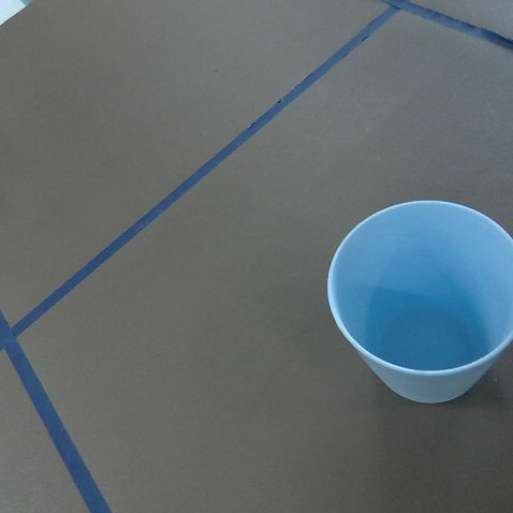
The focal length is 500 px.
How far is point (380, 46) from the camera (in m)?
0.392
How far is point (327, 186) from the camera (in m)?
0.340
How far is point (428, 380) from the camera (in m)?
0.193
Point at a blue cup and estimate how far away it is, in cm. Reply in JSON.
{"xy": [428, 279], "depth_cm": 25.6}
